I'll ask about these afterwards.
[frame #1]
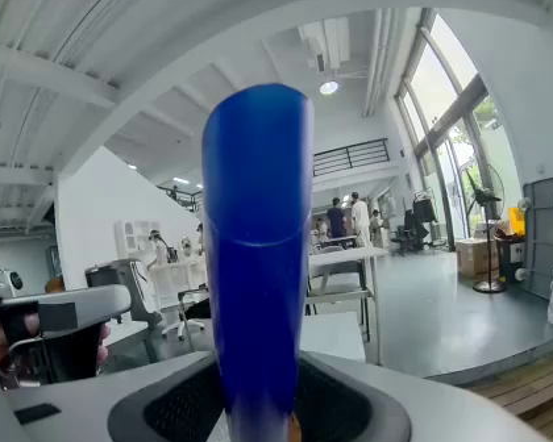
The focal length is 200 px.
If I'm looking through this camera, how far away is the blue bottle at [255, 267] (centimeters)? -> Around 5 cm
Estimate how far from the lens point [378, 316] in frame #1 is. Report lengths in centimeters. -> Around 108 cm
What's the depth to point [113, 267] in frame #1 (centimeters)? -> Around 189 cm
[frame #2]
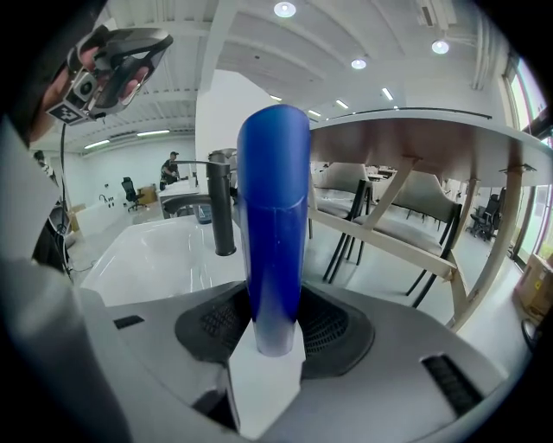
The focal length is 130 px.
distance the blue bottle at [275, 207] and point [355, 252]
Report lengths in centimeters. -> Around 125 cm
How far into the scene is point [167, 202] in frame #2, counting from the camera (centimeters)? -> Around 18 cm
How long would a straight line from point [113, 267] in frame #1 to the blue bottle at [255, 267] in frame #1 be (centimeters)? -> Around 271 cm
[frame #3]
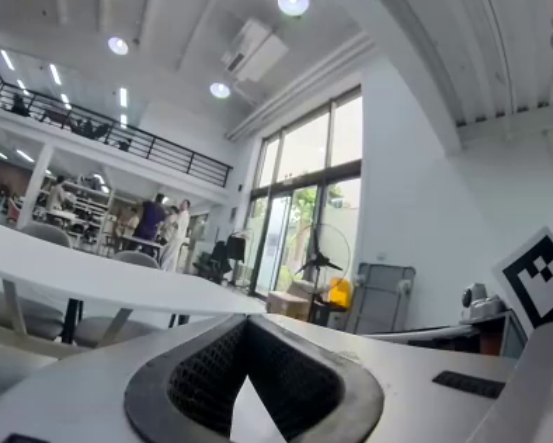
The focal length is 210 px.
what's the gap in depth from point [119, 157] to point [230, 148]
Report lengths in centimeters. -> Around 191 cm
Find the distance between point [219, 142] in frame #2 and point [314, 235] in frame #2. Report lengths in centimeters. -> Around 281 cm
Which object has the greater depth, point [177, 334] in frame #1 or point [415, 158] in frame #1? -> Point [415, 158] in frame #1
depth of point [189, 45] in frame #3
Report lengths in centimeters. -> Around 390 cm
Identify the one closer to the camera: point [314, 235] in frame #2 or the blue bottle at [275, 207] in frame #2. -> The blue bottle at [275, 207] in frame #2
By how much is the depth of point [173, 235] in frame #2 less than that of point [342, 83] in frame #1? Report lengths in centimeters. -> 495 cm
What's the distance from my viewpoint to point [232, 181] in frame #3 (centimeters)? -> Around 599 cm
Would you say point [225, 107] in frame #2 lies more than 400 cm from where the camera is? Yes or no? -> No
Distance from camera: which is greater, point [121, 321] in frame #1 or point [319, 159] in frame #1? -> Point [319, 159] in frame #1
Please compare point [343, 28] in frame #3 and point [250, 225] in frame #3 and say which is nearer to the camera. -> Point [343, 28] in frame #3
